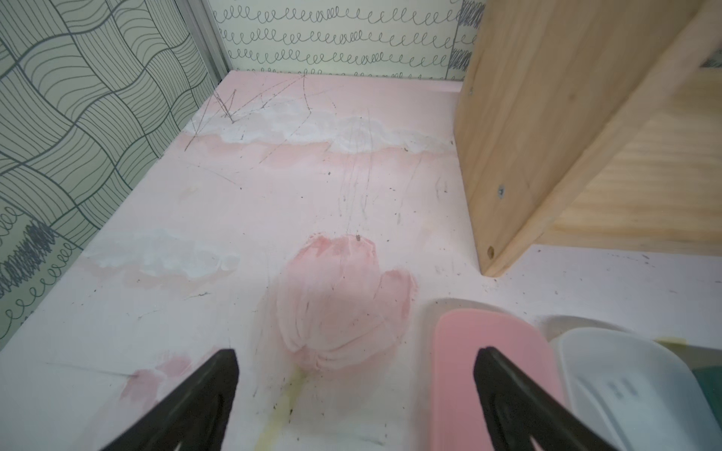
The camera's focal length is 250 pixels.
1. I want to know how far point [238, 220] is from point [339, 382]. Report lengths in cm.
16.6 centimeters
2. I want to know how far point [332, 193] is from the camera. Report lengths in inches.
10.5 inches
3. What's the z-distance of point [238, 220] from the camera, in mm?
251 millimeters
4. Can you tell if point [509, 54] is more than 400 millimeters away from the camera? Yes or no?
no
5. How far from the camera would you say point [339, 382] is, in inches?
6.8 inches
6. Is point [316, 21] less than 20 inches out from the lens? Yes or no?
yes
